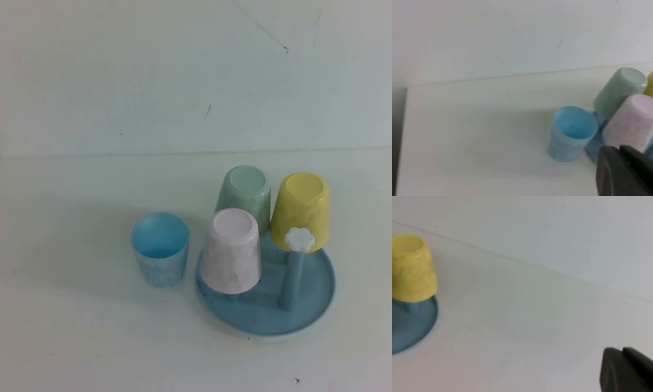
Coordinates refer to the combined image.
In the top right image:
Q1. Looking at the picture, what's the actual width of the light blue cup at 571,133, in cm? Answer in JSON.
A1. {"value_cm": 6.9}

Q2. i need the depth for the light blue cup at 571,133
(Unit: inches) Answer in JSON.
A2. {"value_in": 19.3}

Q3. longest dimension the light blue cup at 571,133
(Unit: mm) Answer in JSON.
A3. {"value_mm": 104}

